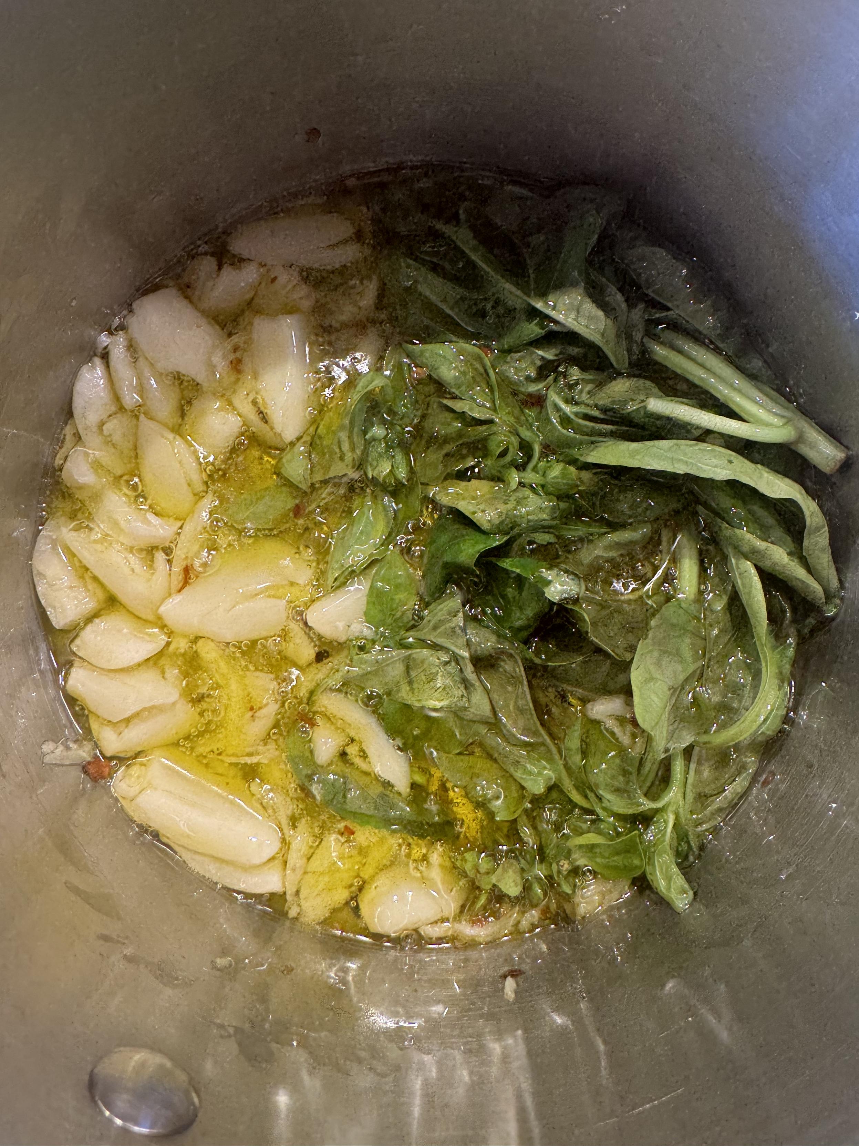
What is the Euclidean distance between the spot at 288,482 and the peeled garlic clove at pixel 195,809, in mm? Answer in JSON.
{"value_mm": 65}
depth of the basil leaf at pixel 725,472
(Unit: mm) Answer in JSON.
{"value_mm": 182}
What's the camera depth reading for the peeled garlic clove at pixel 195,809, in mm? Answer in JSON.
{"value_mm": 201}
